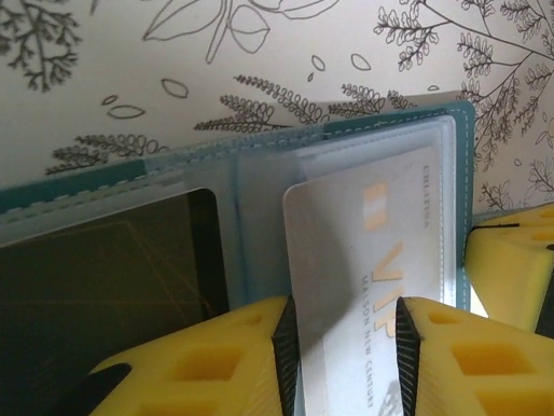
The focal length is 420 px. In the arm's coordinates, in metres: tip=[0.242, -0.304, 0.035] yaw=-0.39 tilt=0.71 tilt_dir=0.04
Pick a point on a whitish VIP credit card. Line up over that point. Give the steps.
Whitish VIP credit card: pixel (363, 236)
Going straight down, the gripper lands at: (337, 308)
Gap right in the picture ~ 0.009 m
Gap up in the picture ~ 0.015 m
Picture right, in the arm's axes = (cos(yaw), sin(yaw)) = (cos(-0.39), sin(-0.39)) = (0.925, -0.380)
Picture up, in the arm's axes = (-sin(yaw), cos(yaw)) = (0.380, 0.925)
Move = gap right * picture right + gap up * picture up = 0.009 * (0.925, -0.380) + 0.015 * (0.380, 0.925) = (0.014, 0.010) m
New position = tip + move = (0.242, -0.304) + (0.014, 0.010) = (0.256, -0.294) m
Distance to move = sqrt(0.014**2 + 0.010**2) = 0.017 m
Lined up before moving (within 0.02 m)? 0.017 < 0.02, so yes
